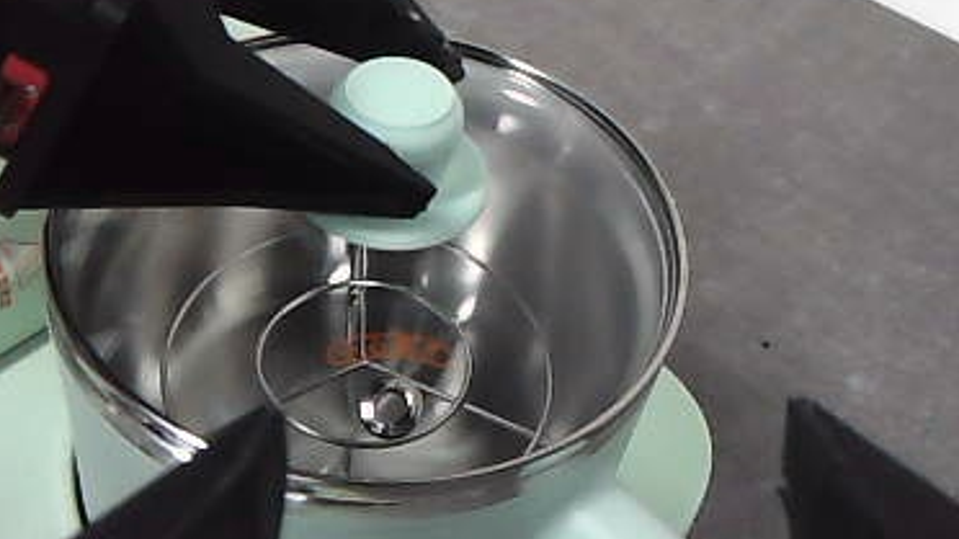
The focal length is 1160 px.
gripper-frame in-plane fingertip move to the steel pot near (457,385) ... left 2.1 cm / down 9.9 cm
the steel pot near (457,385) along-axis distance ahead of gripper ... 16.9 cm
